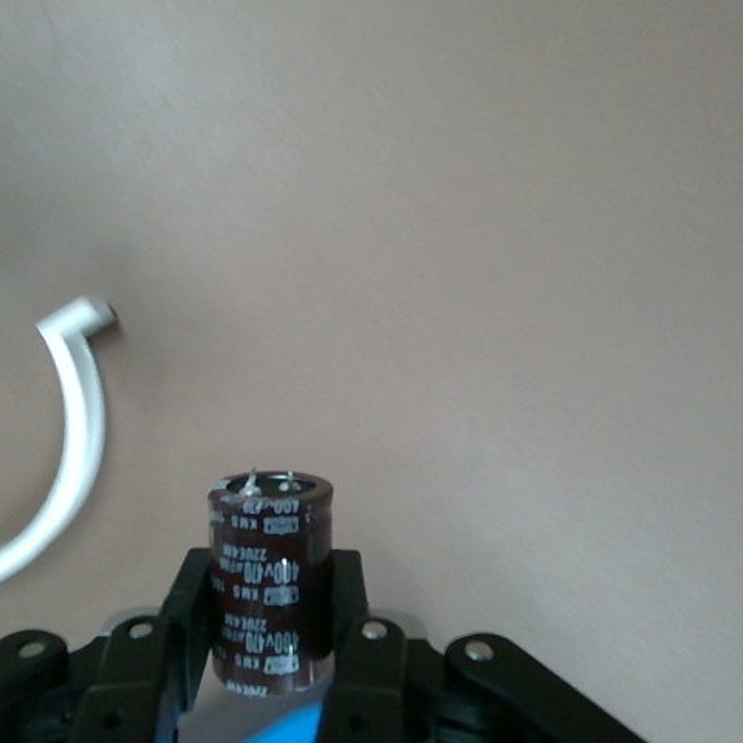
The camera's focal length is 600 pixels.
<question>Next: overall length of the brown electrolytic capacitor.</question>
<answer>0.050 metres or so.</answer>
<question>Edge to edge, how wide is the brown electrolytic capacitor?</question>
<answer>roughly 0.028 metres</answer>
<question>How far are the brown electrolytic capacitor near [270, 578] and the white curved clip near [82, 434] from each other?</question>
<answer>Around 0.159 metres.</answer>
